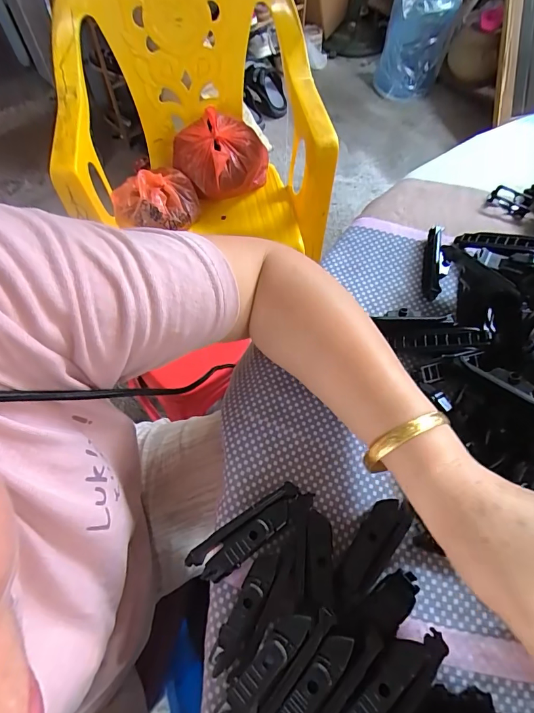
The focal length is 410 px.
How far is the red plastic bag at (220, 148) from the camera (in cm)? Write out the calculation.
Opposite edges: (172, 154), (268, 154)
Actual size ≈ 23.2 cm
Size in the image = 268 - 172 = 96 px
Depth = focal length · actual size / size in the image = 410 · 23.2 / 96 = 99.1 cm
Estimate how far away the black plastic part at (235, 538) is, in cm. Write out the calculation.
Opposite edges: (188, 567), (293, 484)
Actual size ≈ 8.5 cm
Size in the image = √((293 - 188)² + (567 - 484)²) = 134 px
Depth = focal length · actual size / size in the image = 410 · 8.5 / 134 = 26.0 cm
